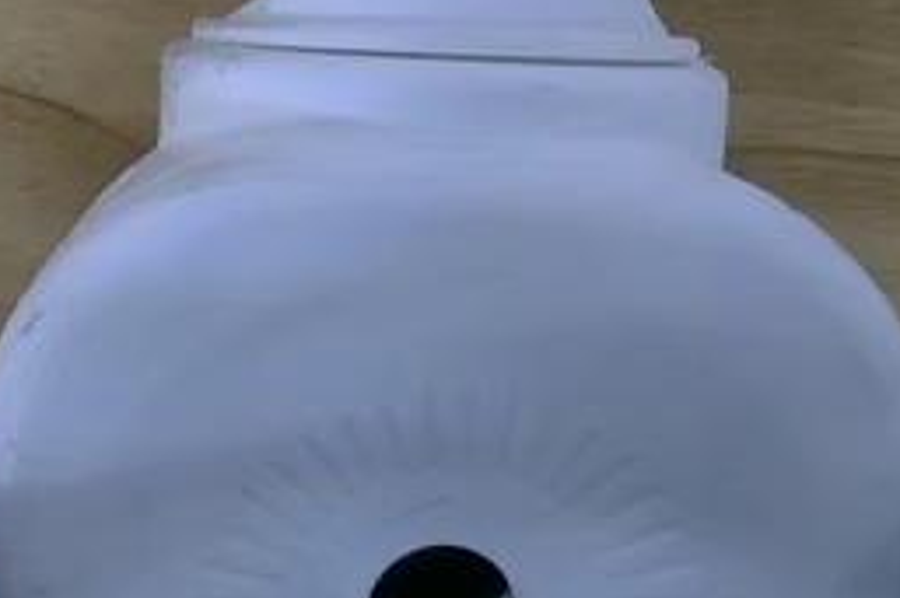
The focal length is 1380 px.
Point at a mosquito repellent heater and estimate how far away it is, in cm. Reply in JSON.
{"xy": [446, 589], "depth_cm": 8.3}
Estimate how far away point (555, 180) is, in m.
0.074
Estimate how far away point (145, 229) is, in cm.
7.5
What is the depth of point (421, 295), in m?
0.075
